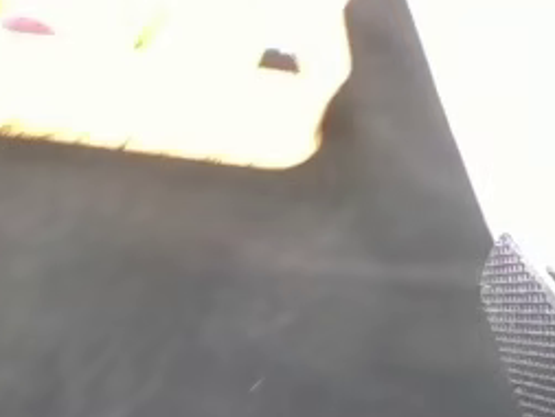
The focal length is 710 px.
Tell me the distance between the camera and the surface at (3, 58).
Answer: It's 42.0cm away.
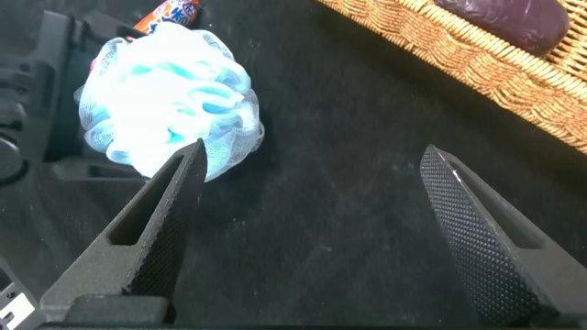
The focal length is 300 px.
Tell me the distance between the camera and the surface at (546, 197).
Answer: It's 21.8cm away.
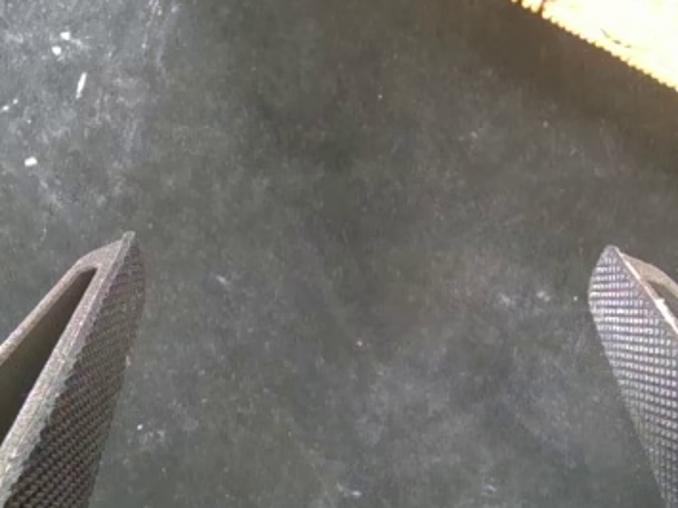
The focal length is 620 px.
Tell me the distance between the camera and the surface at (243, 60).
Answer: It's 24.9cm away.
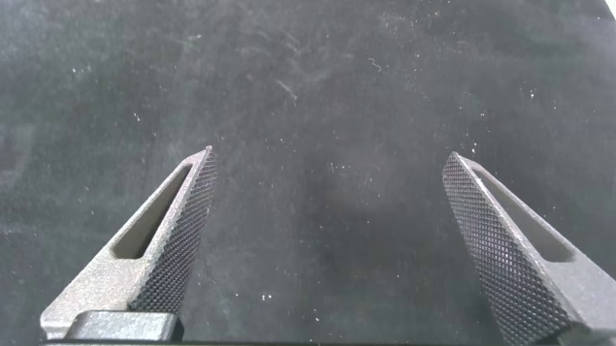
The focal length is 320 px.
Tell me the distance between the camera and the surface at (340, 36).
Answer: It's 25.3cm away.
